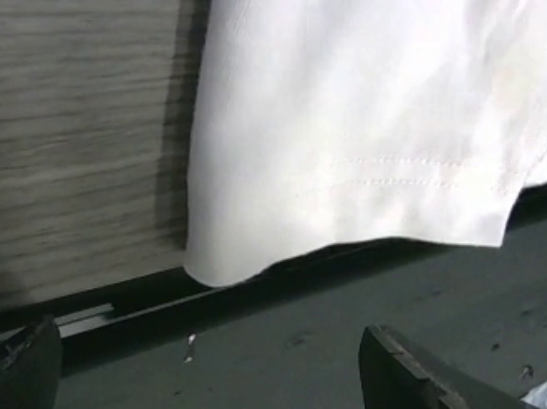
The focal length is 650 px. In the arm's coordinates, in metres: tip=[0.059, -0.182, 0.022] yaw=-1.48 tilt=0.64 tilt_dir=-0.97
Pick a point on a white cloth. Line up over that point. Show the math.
White cloth: at (450, 32)
Spot straight below the gripper: (177, 298)
Offset right in the picture: about 0.065 m
Offset up in the picture: about 0.059 m
Picture right, in the arm's axes = (cos(yaw), sin(yaw)) = (cos(-1.48), sin(-1.48)) = (0.091, -0.996)
Picture up, in the arm's axes = (-sin(yaw), cos(yaw)) = (0.996, 0.091)
Move = offset right * picture right + offset up * picture up = 0.065 * (0.091, -0.996) + 0.059 * (0.996, 0.091) = (0.065, -0.059) m
New position = tip + move = (0.059, -0.182) + (0.065, -0.059) = (0.124, -0.241) m
Length of the move = sqrt(0.065^2 + (-0.059)^2) = 0.088 m
Lined up before moving (within 0.02 m)? 0.088 >= 0.02, so no
